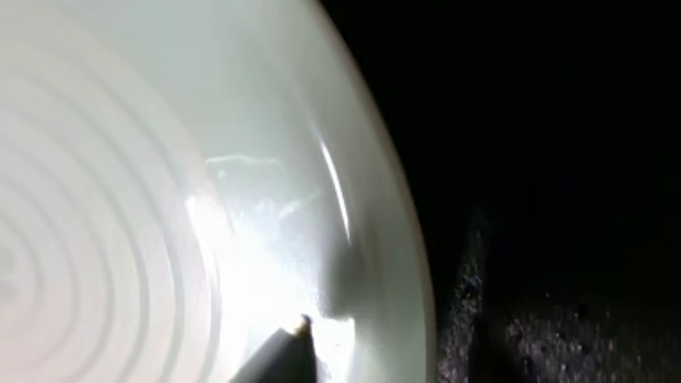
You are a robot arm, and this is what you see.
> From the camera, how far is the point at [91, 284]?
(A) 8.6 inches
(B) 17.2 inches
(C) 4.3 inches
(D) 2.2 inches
(C)
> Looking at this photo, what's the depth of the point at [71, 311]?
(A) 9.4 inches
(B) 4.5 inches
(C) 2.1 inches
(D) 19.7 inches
(B)
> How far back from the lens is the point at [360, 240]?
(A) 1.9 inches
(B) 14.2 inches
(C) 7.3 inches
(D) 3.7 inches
(D)
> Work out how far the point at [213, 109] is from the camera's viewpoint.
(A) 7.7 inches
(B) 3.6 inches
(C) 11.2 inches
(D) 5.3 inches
(B)
